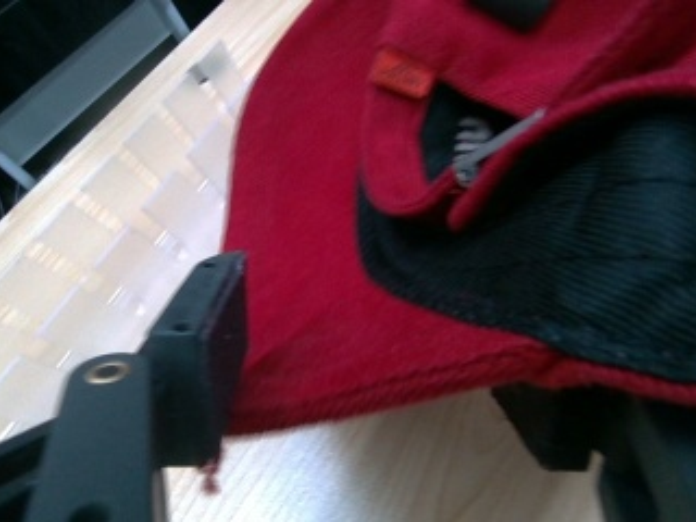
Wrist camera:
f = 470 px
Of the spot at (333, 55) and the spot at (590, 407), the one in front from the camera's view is the spot at (590, 407).
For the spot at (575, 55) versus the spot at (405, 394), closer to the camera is the spot at (405, 394).
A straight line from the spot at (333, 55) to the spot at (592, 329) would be 7.6 in long.
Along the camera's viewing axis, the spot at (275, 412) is 3.7 in out.
